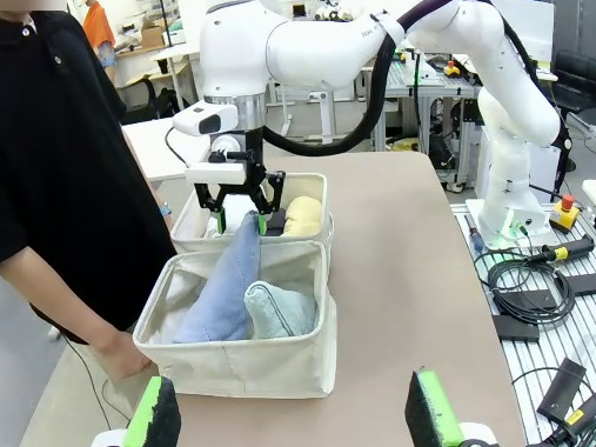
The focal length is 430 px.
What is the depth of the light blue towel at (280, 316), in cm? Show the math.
Physical size ≈ 6.4 cm
Edge pixels: (280, 288), (280, 337)
Apparent size = 337 - 288 = 49 px
Distance from the camera = focal length · physical size / apparent size = 430 · 6.4 / 49 = 56.2 cm
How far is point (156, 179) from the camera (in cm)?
131.8
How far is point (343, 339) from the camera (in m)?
0.704
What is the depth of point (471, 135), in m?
2.319
